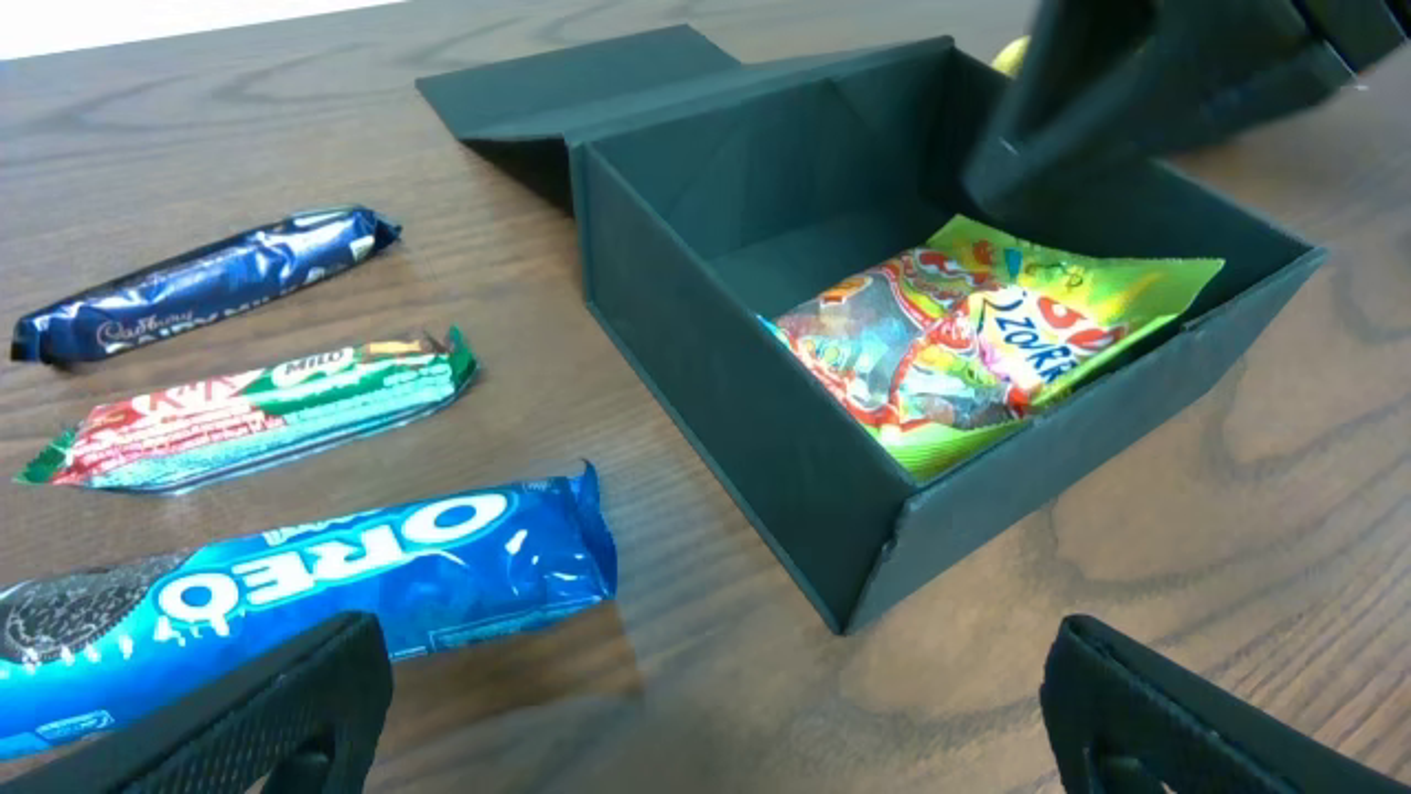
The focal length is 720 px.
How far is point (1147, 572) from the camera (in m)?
0.247
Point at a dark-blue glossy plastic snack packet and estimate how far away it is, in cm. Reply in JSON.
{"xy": [228, 276], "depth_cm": 28.9}
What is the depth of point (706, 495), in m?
0.258
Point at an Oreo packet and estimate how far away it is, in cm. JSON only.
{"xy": [472, 563], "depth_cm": 19.7}
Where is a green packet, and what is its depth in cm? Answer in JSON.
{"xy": [203, 431], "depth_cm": 23.7}
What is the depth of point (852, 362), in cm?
26.6
